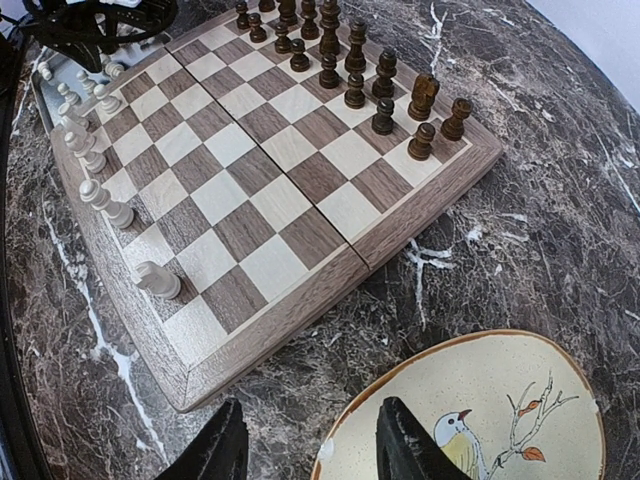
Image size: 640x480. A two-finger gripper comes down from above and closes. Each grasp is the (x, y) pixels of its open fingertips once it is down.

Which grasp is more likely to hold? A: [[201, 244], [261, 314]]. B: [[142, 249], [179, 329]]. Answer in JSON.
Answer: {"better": "B", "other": "misses"}

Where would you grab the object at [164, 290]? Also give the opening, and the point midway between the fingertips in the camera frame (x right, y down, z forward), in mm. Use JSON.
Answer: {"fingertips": [[157, 335], [171, 236]], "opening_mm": 61, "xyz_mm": [-87, 26, 189]}

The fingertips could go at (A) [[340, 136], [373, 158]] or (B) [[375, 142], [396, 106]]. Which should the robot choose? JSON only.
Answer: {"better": "B", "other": "misses"}

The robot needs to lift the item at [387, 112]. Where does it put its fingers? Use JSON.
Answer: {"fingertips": [[360, 113], [404, 134]]}

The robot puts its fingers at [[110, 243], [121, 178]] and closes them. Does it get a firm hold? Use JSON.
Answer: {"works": true}

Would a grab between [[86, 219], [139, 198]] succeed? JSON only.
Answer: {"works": true}

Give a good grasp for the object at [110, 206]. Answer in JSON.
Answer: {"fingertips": [[96, 231], [128, 187]]}

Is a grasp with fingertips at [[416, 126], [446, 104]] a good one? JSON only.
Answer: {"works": false, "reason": "blocked"}

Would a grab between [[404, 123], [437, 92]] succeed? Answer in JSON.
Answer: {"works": true}

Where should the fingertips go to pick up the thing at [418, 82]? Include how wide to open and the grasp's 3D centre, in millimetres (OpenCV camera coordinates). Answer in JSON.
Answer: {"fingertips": [[411, 122], [438, 98]], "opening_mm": 35, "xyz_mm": [82, -93, 223]}

